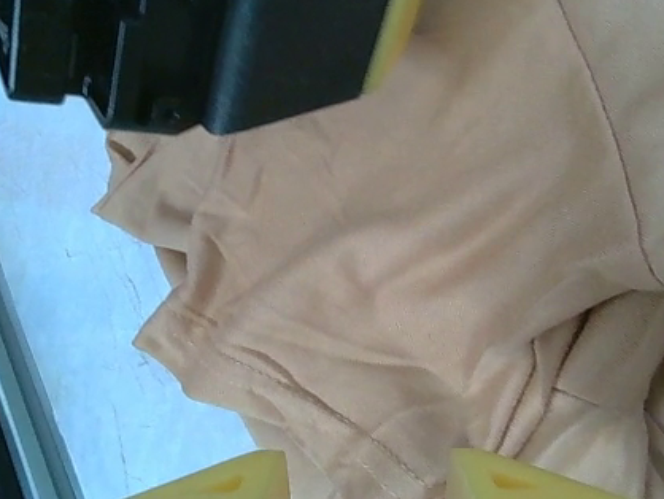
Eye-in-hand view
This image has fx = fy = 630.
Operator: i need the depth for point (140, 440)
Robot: 10 in
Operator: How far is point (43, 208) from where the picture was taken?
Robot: 13 in
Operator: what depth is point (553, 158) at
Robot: 6 in
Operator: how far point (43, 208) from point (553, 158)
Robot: 11 in
